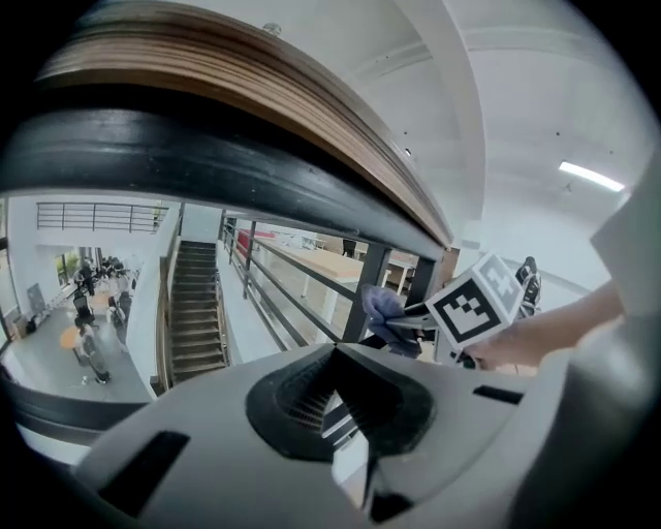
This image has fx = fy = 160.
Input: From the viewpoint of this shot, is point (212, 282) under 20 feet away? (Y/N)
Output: Y
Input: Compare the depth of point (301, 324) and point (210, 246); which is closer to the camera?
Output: Point (301, 324)
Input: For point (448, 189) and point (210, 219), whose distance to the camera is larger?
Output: Point (210, 219)
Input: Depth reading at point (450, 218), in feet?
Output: 10 feet
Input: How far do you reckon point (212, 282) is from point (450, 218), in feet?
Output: 21 feet
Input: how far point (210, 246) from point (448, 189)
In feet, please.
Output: 23 feet
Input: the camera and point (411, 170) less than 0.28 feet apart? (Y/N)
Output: N
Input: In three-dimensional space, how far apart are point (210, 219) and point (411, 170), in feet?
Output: 25 feet
